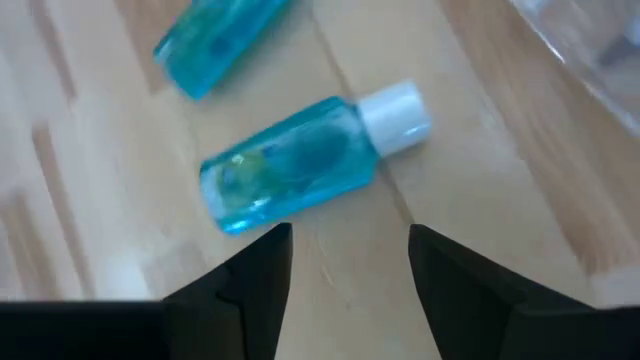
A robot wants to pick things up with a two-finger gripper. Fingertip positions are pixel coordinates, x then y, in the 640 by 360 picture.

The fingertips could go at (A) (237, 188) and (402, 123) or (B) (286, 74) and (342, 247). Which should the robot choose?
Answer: B

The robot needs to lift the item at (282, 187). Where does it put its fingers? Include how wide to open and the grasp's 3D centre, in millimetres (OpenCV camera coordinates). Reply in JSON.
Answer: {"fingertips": [[286, 95], [340, 227]], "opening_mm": 58, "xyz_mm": [-3, -9, 130]}

